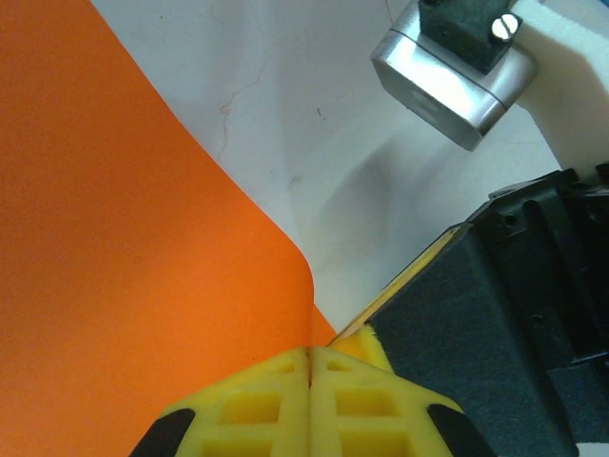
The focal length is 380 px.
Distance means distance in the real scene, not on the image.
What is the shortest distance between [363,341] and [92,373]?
84 millimetres

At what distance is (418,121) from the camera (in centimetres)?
19.1

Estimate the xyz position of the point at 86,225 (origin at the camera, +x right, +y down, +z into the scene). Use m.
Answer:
(-0.072, -0.001, 0.122)

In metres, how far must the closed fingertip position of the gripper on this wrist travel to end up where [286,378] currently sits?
0.02

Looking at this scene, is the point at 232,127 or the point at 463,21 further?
the point at 232,127

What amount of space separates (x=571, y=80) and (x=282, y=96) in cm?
10.7

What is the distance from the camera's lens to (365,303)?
157mm

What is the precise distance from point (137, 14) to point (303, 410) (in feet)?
0.51

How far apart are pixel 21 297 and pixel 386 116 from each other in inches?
6.44

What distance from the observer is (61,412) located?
109mm

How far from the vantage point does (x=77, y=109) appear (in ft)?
0.42

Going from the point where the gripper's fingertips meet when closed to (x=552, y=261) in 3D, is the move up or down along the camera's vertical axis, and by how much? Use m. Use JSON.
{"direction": "up", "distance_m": 0.027}

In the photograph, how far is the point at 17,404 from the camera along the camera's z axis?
0.347 ft

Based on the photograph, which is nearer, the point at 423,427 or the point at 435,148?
the point at 423,427

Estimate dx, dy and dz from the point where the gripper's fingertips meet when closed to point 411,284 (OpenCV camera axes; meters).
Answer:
(0.025, -0.021, 0.001)

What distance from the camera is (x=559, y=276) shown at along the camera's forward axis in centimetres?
8.7

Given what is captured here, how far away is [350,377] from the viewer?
7.4 centimetres

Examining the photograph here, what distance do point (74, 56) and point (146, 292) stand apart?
88 millimetres

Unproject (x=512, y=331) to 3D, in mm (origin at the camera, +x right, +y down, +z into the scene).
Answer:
(48, 24, 86)

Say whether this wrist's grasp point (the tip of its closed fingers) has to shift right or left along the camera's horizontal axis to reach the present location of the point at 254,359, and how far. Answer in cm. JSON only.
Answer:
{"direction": "left", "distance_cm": 2.0}

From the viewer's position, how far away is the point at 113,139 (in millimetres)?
132

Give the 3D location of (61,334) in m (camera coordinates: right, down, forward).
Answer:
(-0.075, 0.033, 0.113)

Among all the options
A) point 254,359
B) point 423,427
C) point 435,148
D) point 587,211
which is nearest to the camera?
point 423,427

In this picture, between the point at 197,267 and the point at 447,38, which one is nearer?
the point at 447,38

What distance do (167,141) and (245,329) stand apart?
2.96 inches

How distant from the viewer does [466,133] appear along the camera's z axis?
107 millimetres

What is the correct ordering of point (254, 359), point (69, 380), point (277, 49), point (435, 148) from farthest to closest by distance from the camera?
1. point (435, 148)
2. point (277, 49)
3. point (254, 359)
4. point (69, 380)
